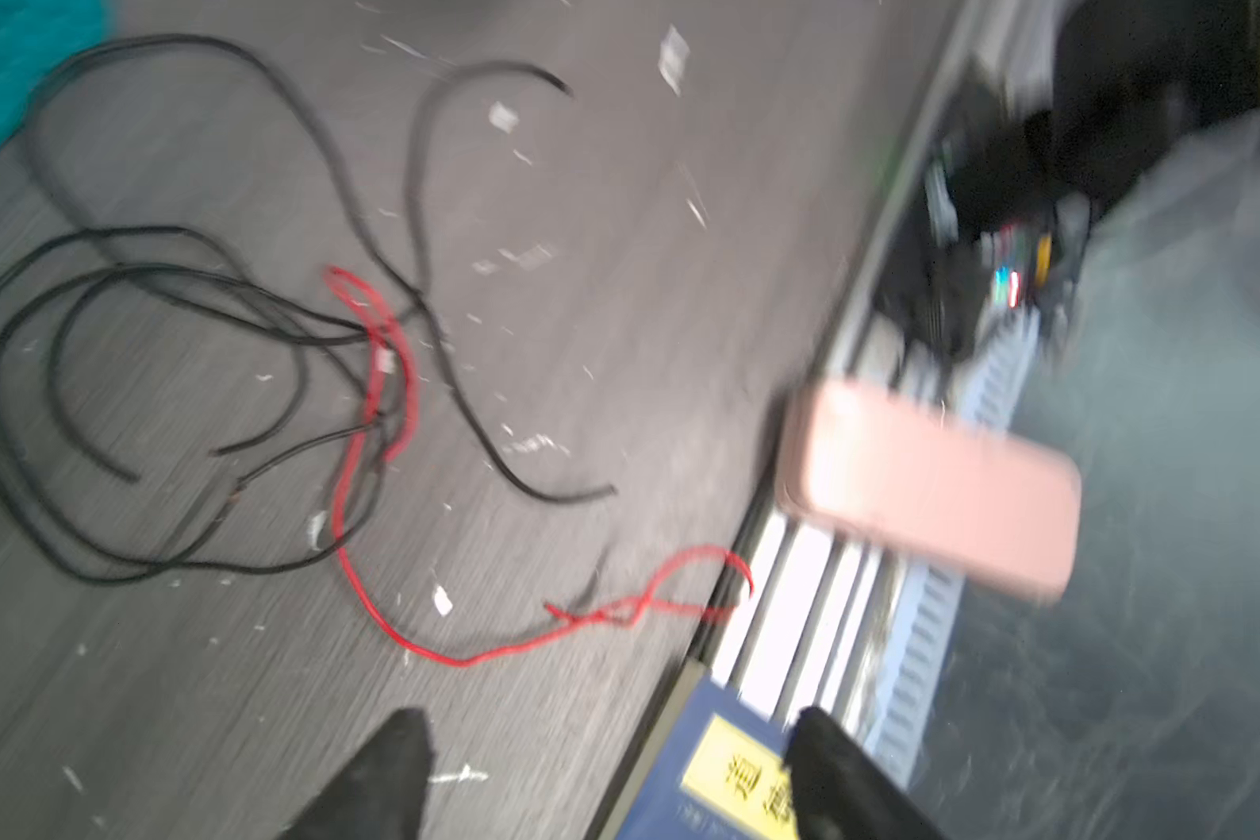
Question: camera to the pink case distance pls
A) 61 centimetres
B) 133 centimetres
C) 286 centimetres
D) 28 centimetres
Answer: D) 28 centimetres

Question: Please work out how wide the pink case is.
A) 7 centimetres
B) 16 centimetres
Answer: A) 7 centimetres

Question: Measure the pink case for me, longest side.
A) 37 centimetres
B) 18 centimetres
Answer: B) 18 centimetres

